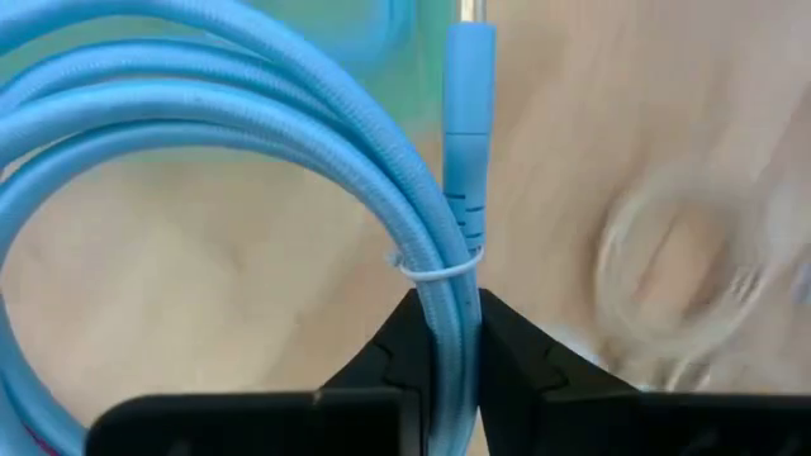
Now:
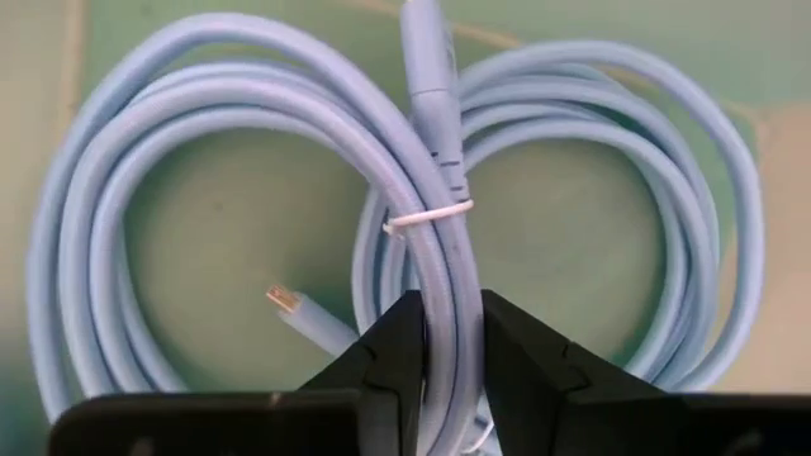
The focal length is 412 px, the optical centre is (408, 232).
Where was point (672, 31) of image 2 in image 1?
out of view
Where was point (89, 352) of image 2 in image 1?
out of view
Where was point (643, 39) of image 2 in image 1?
out of view
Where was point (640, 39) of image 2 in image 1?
out of view
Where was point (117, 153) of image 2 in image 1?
out of view
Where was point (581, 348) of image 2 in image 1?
on the gripper
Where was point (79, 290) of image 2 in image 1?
out of view
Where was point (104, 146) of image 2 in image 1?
out of view
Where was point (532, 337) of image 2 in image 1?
on the gripper
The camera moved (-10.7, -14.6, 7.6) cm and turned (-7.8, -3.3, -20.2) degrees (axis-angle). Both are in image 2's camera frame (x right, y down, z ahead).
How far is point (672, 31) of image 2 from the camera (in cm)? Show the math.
Same point in image 1: out of view, so can't triangulate
Depth ≈ 13.9 cm
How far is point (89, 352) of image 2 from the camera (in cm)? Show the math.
Same point in image 1: out of view, so can't triangulate
Depth ≈ 11.9 cm
